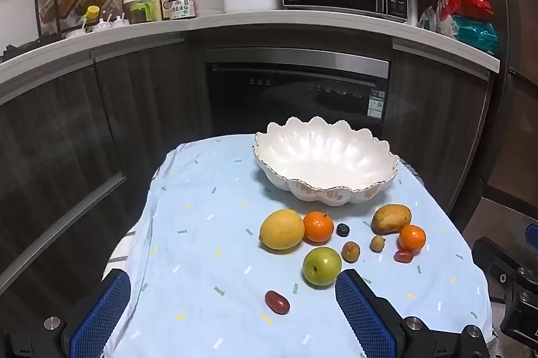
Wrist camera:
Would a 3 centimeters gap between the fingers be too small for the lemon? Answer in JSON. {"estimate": true}
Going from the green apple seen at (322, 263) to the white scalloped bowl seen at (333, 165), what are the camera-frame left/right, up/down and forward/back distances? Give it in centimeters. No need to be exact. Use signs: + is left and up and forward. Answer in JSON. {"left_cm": -11, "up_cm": 15, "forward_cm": 23}
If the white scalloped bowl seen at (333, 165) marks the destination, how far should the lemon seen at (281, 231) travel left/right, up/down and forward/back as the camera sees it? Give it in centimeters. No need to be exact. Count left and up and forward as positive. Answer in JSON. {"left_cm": -15, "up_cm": 12, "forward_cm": 19}
